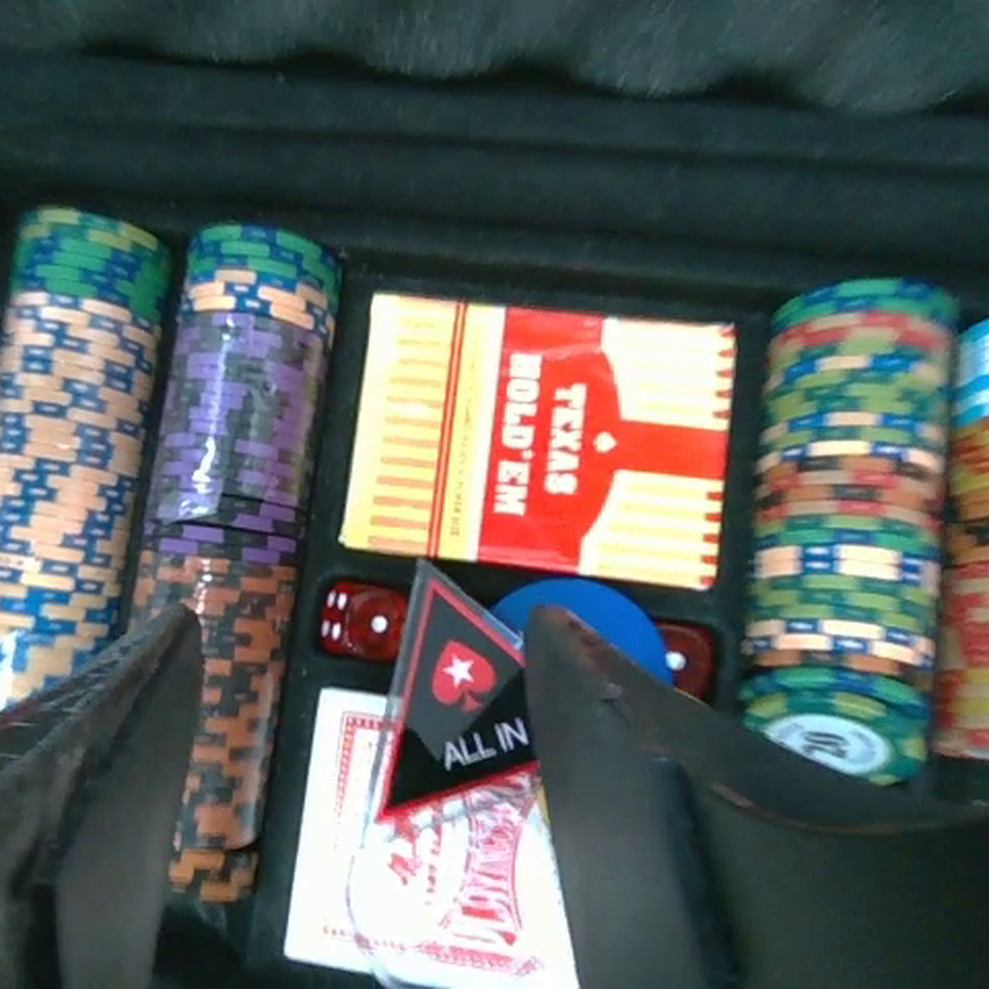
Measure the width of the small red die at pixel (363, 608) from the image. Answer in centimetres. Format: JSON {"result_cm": 2.0}
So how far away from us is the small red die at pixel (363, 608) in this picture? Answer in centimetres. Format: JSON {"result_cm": 22.2}
